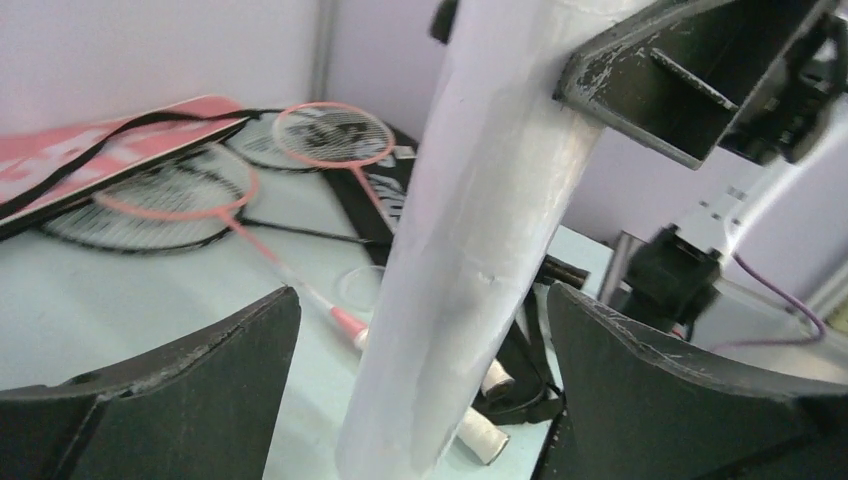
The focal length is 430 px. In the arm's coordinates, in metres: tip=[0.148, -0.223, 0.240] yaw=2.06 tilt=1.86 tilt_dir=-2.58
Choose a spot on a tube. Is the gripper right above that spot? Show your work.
Tube: pixel (507, 144)
Going straight down, the gripper lands at: (385, 407)
Gap right in the image ≈ 0.017 m
Gap up in the image ≈ 0.016 m
Image right, in the arm's axes = (cos(yaw), sin(yaw)) = (cos(2.06), sin(2.06)) = (-0.470, 0.883)
Image up, in the arm's axes = (-sin(yaw), cos(yaw)) = (-0.883, -0.470)
Move = gap right × image right + gap up × image up = 0.017 × (-0.470, 0.883) + 0.016 × (-0.883, -0.470) = (-0.022, 0.007) m
Goal = tip + move = (0.148, -0.223) + (-0.022, 0.007) = (0.126, -0.216) m
Distance to move = √((-0.022)² + 0.007²) = 0.023 m
Lined up (within 0.02 m)? 0.023 ≥ 0.02, so no
